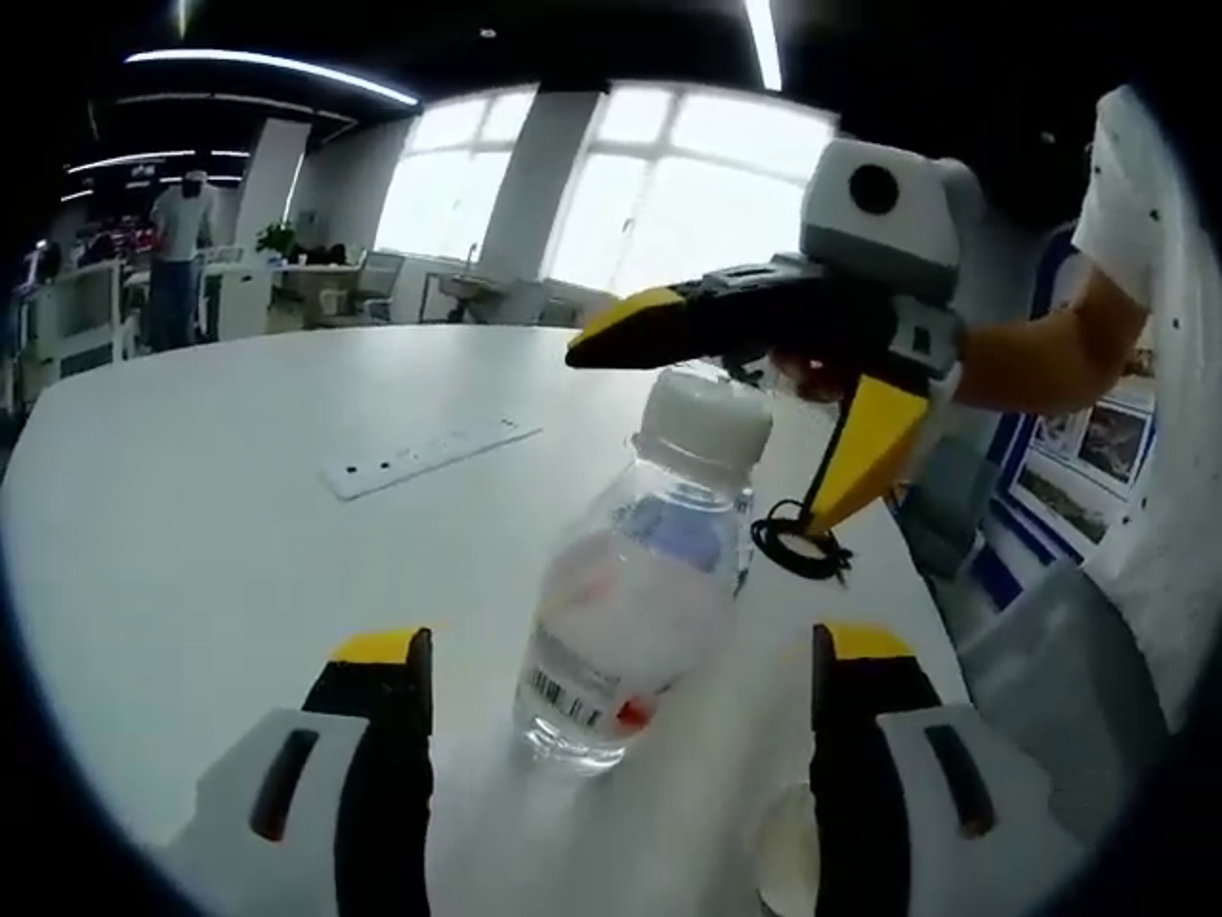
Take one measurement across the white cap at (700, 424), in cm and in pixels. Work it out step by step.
Physical span ≈ 2.9 cm
Edges: (648, 403), (762, 449)
Apparent span = √((762 − 648)² + (449 − 403)²) = 123 px
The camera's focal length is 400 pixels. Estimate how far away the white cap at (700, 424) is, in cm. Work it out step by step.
Distance from the camera = focal length × physical span / apparent span = 400 × 2.9 / 123 = 9.4 cm
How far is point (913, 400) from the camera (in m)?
0.101
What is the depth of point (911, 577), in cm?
42.3
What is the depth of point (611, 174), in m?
2.410
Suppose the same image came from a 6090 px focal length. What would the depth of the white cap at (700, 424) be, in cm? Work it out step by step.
Distance from the camera = focal length × physical span / apparent span = 6090 × 2.9 / 123 = 143.6 cm
